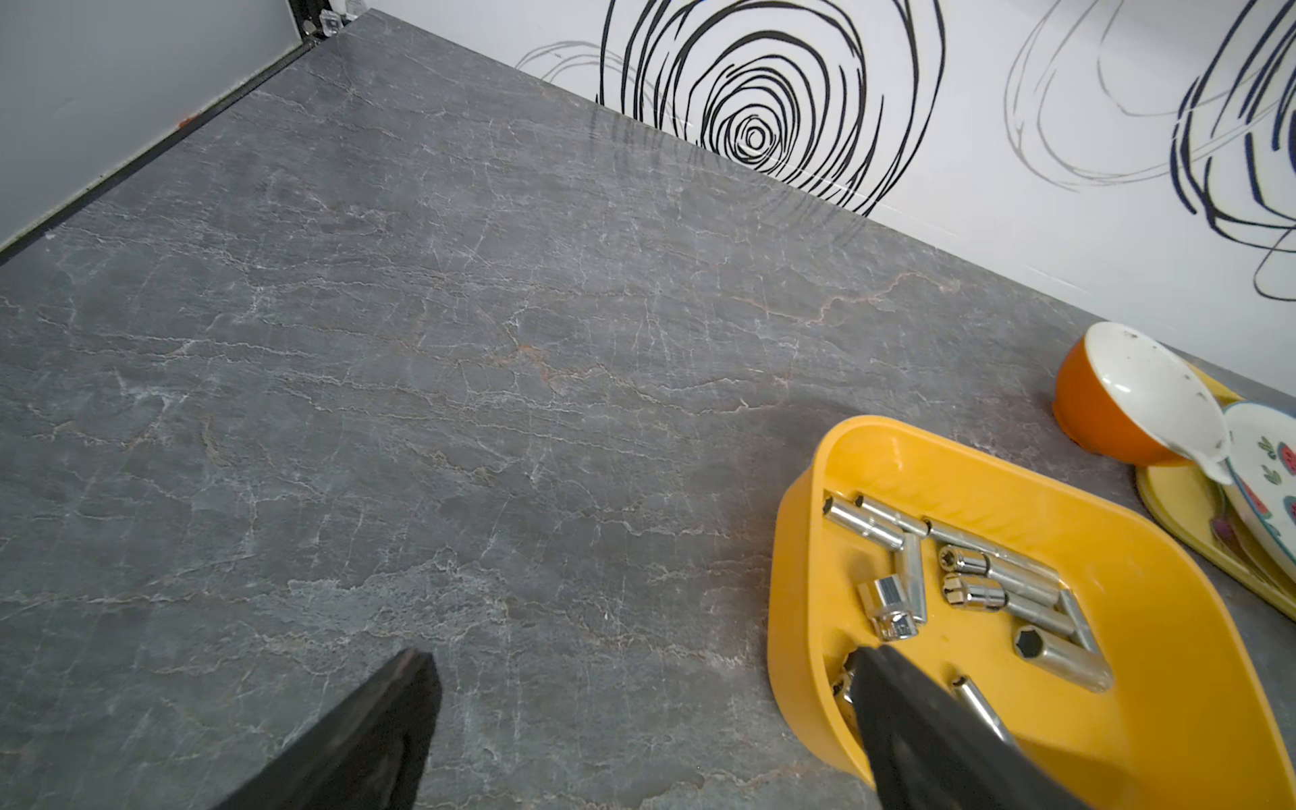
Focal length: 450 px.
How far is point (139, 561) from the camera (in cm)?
19.5
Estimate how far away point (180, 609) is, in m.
0.191
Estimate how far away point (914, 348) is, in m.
0.386
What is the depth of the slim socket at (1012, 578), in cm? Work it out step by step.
Actual size ≈ 7.5 cm
Opposite edges: (939, 553), (1058, 594)
Size in pixels = sqrt((1058 - 939)^2 + (594 - 553)^2) = 126 px
Depth = focal length * actual size / size in pixels = 450 * 7.5 / 126 = 26.8 cm
